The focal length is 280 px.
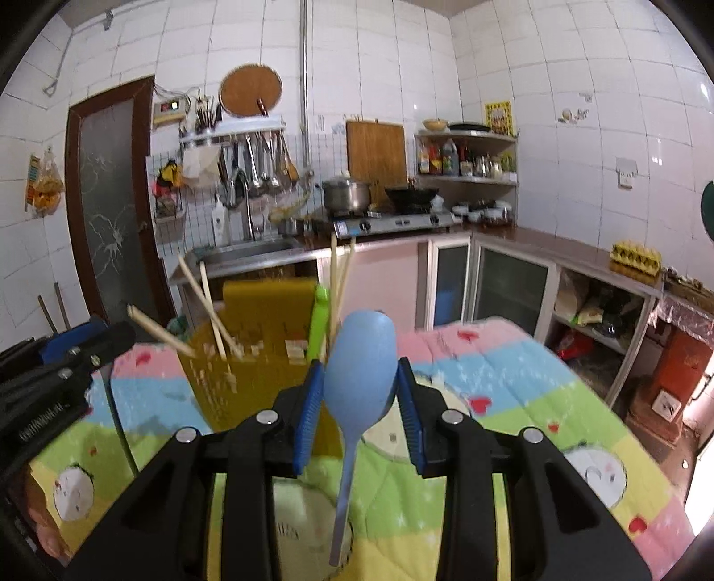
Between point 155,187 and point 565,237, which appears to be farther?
point 565,237

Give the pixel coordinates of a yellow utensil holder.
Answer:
(250, 352)

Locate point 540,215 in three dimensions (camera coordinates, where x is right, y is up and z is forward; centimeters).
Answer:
(124.2, 52.9, 151.7)

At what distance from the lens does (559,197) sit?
4.409 ft

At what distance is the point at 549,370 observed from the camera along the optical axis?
0.309m

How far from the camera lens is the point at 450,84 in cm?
169.8

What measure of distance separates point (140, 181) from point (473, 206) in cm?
221.9

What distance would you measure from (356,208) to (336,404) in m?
1.277

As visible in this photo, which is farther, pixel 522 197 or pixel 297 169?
pixel 522 197

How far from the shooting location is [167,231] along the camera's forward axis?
1.254 meters

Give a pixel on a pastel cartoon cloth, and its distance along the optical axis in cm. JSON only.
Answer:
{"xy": [512, 380], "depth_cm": 31.7}

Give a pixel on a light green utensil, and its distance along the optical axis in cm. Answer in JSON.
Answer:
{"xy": [319, 322], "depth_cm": 26.2}

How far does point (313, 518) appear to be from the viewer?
0.597ft

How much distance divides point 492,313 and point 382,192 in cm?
98.1

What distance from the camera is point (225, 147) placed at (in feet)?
3.913

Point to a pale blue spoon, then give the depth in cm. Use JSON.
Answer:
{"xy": [361, 371], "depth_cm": 10.8}

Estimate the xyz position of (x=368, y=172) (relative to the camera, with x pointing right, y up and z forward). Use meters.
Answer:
(0.070, 0.776, 1.652)

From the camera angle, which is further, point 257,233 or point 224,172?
point 257,233

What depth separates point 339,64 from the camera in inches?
52.03

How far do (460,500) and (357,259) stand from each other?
1220 mm

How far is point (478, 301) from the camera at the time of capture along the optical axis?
1.551m
